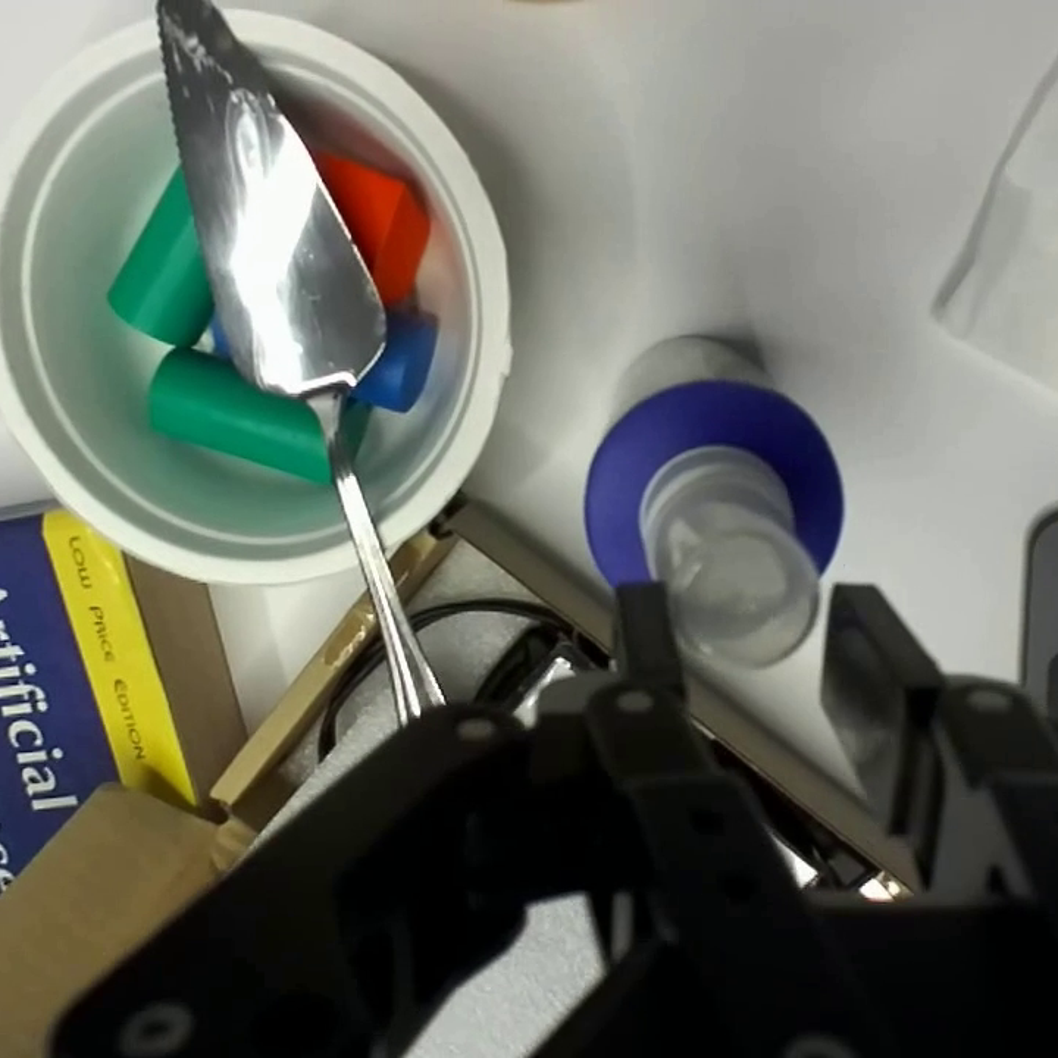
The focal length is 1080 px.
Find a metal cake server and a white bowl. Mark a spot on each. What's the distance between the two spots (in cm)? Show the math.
Metal cake server: at (293, 288), depth ~ 29.5 cm
White bowl: at (227, 523), depth ~ 31.9 cm
Gap in the image plane ~ 6.9 cm
Depth gap = 31.9 - 29.5 = 2.4 cm
Distance = sqrt(gap in the image plane**2 + depth gap**2) = sqrt(6.9**2 + 2.4**2) = 7.3 cm
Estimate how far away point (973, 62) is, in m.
0.310
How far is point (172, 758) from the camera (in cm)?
34.7
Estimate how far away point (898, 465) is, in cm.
33.9
